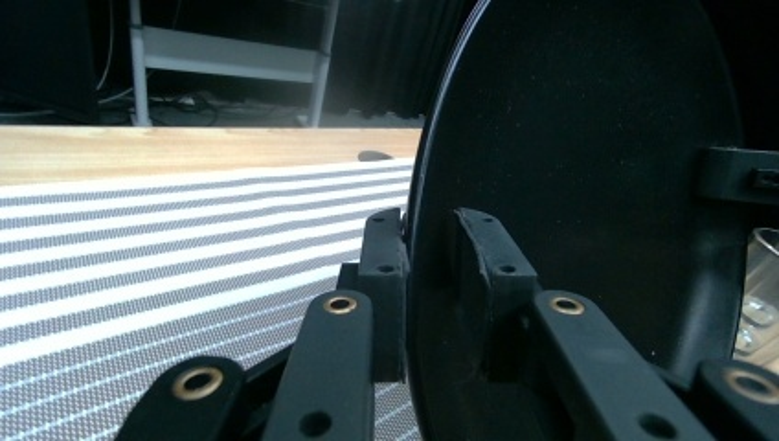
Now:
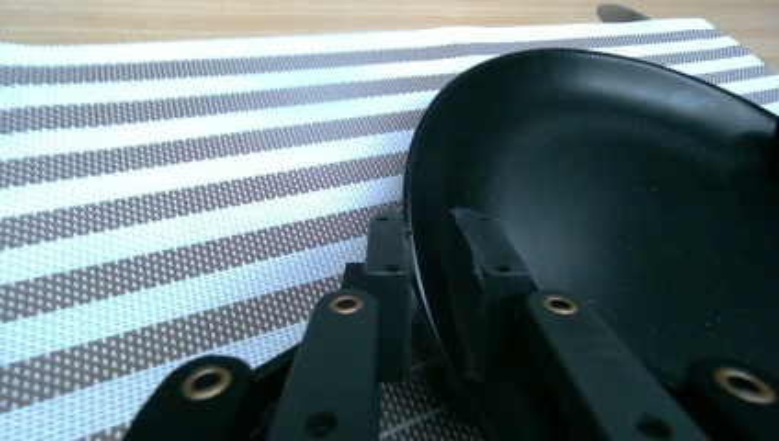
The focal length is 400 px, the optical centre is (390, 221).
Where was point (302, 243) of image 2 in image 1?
[120, 284]
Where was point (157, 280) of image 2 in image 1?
[20, 306]
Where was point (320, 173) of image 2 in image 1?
[140, 250]
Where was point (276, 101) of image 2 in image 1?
[118, 214]
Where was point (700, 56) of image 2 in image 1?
hidden
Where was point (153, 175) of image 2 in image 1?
[25, 255]
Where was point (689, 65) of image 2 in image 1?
hidden
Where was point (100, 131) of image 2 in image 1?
out of view
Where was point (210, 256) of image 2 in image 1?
[58, 293]
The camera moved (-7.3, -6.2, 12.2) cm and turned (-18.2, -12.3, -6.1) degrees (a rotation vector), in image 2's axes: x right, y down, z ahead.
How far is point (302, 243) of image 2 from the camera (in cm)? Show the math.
In image 1: (120, 284)
Lens distortion: small
Corrected for the turn = (120, 284) rotated by (18.2, 12.3, 6.1) degrees = (231, 134)
Shift in y = 134 - 243 = -109 px
Pixels from centre = 134 - 221 = -87 px
Depth = (focal length × move down - pixels from centre × move ahead) / shift = (400 × (-6.2) - (-87) × 12.2) / (-109) = (-2480 - (-1061.4)) / (-109) = -1418.6 / (-109) = 13.0 cm
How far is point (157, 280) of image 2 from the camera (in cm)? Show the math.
In image 1: (20, 306)
Lens distortion: small
Corrected for the turn = (20, 306) rotated by (18.2, 12.3, 6.1) degrees = (156, 145)
Shift in y = 145 - 280 = -135 px
Pixels from centre = 145 - 221 = -76 px
Depth = (focal length × move down - pixels from centre × move ahead) / shift = (400 × (-6.2) - (-76) × 12.2) / (-135) = (-2480 - (-927.2)) / (-135) = -1552.8 / (-135) = 11.5 cm
